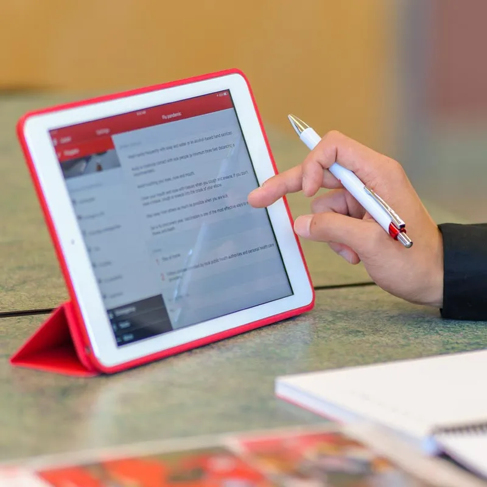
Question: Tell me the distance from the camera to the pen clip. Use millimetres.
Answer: 853

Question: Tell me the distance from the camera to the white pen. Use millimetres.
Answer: 874

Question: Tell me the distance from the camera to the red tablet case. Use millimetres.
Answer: 783

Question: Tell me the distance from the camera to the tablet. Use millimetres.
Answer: 823

